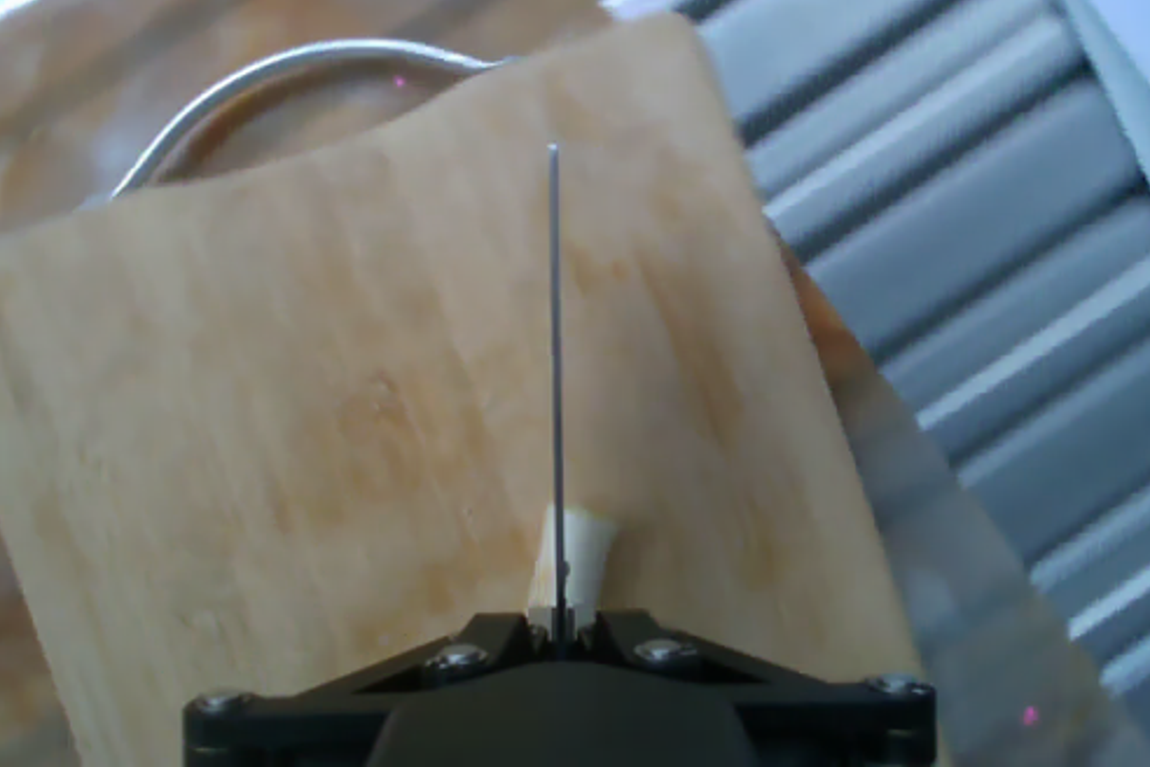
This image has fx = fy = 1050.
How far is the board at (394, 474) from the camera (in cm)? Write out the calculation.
Actual span ≈ 23.3 cm
Edge pixels: (29, 599), (807, 333)
Span in pixels = √((807 - 29)² + (599 - 333)²) = 822 px
Distance from the camera = focal length × actual span / span in pixels = 1050 × 23.3 / 822 = 29.8 cm
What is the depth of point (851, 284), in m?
0.33
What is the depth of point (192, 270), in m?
0.30
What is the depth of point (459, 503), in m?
0.30
